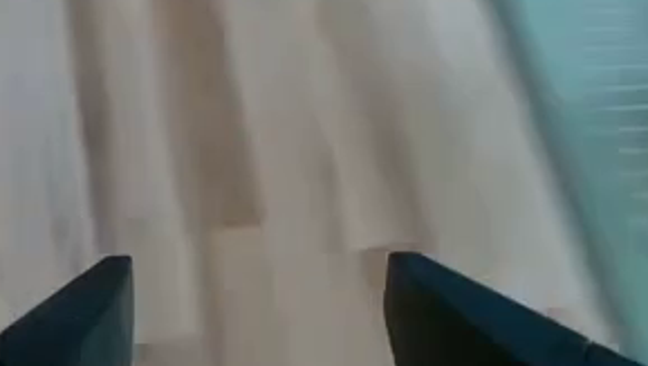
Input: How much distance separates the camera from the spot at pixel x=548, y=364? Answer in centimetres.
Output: 7.5 cm
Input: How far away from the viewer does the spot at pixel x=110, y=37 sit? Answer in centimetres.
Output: 38.0 cm
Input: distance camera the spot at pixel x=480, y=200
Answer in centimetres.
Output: 42.3 cm
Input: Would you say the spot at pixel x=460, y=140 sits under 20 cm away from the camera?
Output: no
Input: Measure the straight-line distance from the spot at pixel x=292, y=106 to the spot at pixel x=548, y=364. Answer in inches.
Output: 13.3 in
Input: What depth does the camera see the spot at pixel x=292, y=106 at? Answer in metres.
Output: 0.404 m
